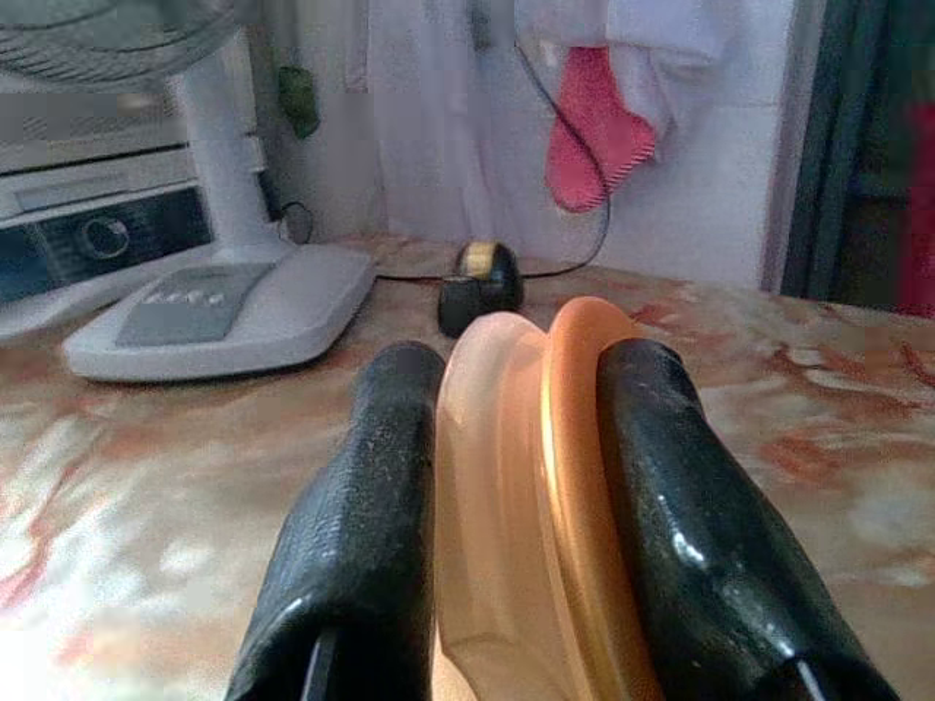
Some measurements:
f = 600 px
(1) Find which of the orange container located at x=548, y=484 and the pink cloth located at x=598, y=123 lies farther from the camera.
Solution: The pink cloth lies farther out.
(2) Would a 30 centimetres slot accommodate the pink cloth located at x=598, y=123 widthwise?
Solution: Yep.
